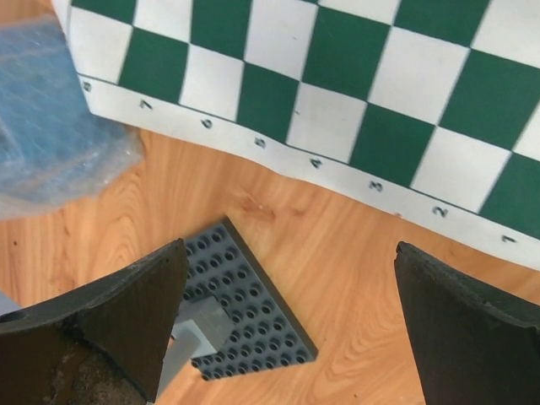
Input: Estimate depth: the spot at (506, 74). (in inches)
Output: 6 inches.
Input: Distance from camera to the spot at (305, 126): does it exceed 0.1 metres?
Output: Yes.
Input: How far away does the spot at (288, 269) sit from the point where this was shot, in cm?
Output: 26 centimetres.
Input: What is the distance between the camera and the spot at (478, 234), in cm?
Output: 19 centimetres.
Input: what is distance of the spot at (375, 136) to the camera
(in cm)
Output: 19 centimetres.
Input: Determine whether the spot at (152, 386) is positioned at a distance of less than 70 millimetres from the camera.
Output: No.
